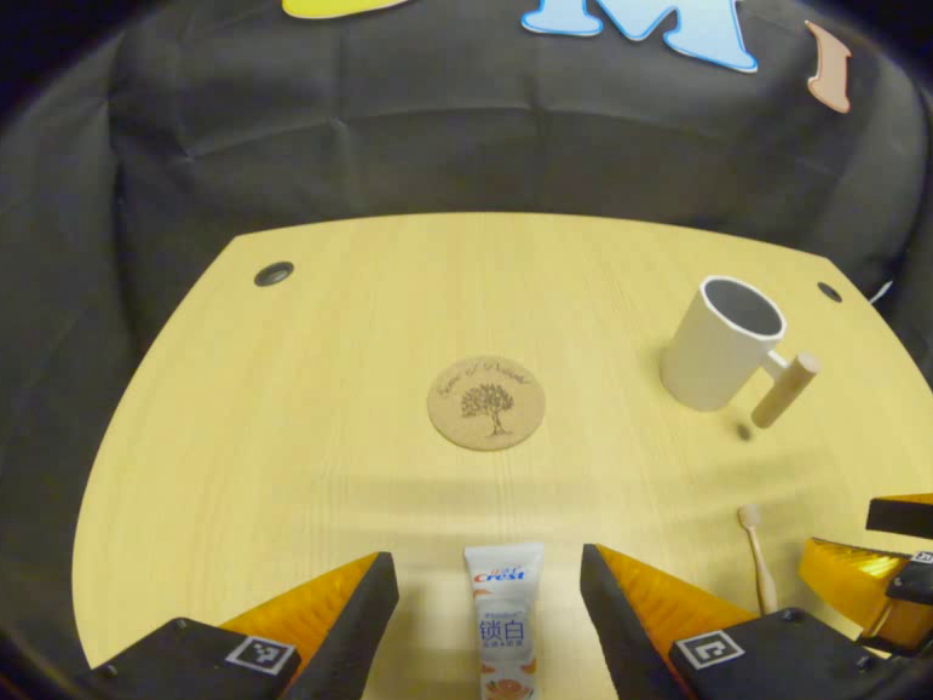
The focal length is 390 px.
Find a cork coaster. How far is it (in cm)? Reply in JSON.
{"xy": [488, 394], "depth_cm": 31.4}
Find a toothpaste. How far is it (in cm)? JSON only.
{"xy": [504, 567], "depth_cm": 20.6}
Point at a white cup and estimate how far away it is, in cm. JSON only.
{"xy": [730, 331], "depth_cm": 24.6}
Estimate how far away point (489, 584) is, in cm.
19.7
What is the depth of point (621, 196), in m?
0.61
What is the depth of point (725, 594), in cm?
20.1
